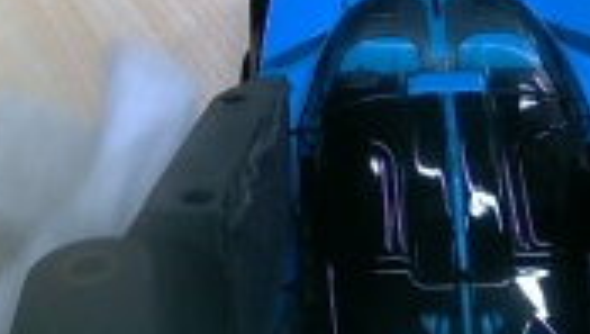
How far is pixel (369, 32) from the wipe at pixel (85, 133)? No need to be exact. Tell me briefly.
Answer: Estimated: 6 centimetres.
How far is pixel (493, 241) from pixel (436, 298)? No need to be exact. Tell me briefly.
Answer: Estimated: 1 centimetre.
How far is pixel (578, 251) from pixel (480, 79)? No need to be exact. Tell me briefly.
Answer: Estimated: 3 centimetres.
